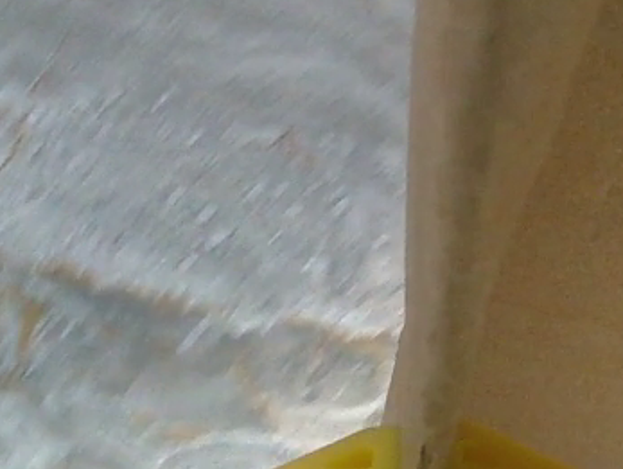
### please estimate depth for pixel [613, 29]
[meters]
I'd estimate 0.100 m.

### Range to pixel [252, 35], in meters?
Its depth is about 0.185 m.

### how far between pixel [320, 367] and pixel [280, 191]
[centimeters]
Best guess: 5.7 cm.

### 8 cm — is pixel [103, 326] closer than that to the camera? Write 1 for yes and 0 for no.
0

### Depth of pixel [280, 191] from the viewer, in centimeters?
Somewhere near 19.9 cm.

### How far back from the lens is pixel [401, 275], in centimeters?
Its depth is about 22.5 cm.

